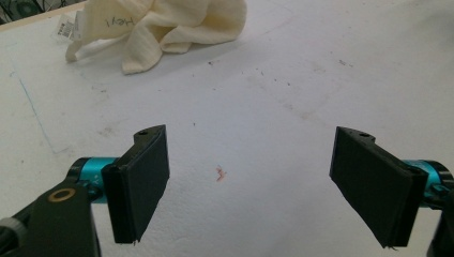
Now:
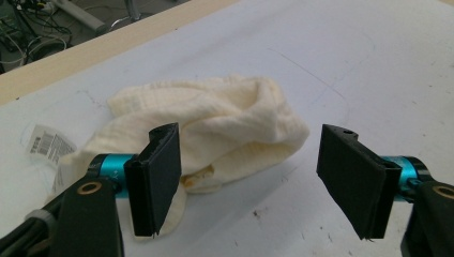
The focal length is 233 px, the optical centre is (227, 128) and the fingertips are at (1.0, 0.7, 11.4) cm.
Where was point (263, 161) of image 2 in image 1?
[219, 34]
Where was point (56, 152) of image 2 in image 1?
[74, 36]
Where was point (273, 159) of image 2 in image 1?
[225, 35]
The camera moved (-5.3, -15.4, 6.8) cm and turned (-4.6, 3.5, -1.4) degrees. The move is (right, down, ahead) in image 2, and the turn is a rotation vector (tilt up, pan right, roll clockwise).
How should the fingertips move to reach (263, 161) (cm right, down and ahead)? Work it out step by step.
In image 1: (219, 34)
Lens distortion: small
Without the rotation = (219, 34) rotated by (4.6, -3.5, 1.4) degrees = (207, 11)
Parallax in y = 11 - 161 = -150 px
Pixels from centre = 11 - 128 = -117 px
Depth = (focal length * move down - pixels from centre * move ahead) / parallax = (233 * (-15.4) - (-117) * 6.8) / (-150) = (-3588.2 - (-795.6)) / (-150) = -2792.6 / (-150) = 18.6 cm
Right of the camera = (x - centre x) * depth / focal length = (263 - 227) * 18.6 / 233 = 2.9 cm
Down from the camera = (y - centre y) * depth / focal length = (161 - 128) * 18.6 / 233 = 2.6 cm
From the fingertips = (right, down, depth) - fingertips = (2.9, 2.6, 18.6) - (1.0, 0.7, 11.4) = (1.9, 1.9, 7.2) cm
Between the fingers? no
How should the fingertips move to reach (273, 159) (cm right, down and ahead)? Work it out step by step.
In image 1: (225, 35)
Lens distortion: small
Without the rotation = (225, 35) rotated by (4.6, -3.5, 1.4) degrees = (213, 12)
Parallax in y = 12 - 159 = -147 px
Pixels from centre = 12 - 128 = -116 px
Depth = (focal length * move down - pixels from centre * move ahead) / parallax = (233 * (-15.4) - (-116) * 6.8) / (-147) = (-3588.2 - (-788.8)) / (-147) = -2799.4 / (-147) = 19.0 cm
Right of the camera = (x - centre x) * depth / focal length = (273 - 227) * 19.0 / 233 = 3.8 cm
Down from the camera = (y - centre y) * depth / focal length = (159 - 128) * 19.0 / 233 = 2.5 cm
From the fingertips = (right, down, depth) - fingertips = (3.8, 2.5, 19.0) - (1.0, 0.7, 11.4) = (2.8, 1.8, 7.6) cm
Between the fingers? no
